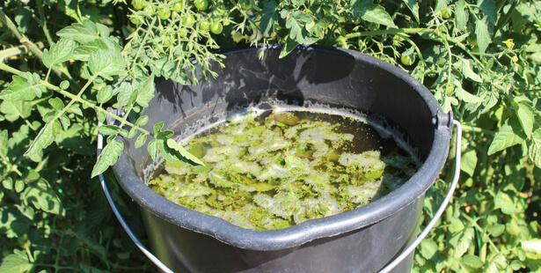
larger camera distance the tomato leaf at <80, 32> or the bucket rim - The tomato leaf
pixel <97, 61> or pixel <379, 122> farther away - Pixel <379, 122>
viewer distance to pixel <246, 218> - 748 millimeters
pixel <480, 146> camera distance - 932 millimeters
